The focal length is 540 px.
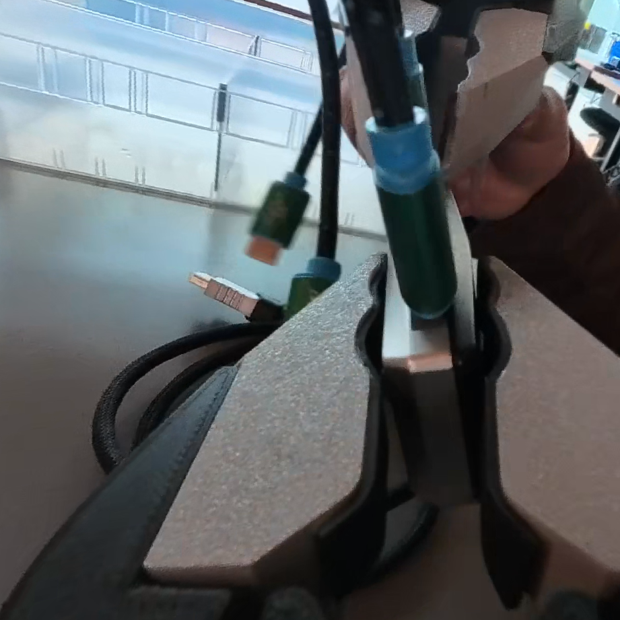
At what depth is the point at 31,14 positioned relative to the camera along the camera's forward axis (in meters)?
0.334

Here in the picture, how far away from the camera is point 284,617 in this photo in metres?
0.060

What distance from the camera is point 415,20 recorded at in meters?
0.183

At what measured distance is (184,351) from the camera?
0.254 m

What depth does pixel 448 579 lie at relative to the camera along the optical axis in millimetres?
188

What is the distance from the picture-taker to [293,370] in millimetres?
96

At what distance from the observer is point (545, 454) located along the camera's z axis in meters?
0.072
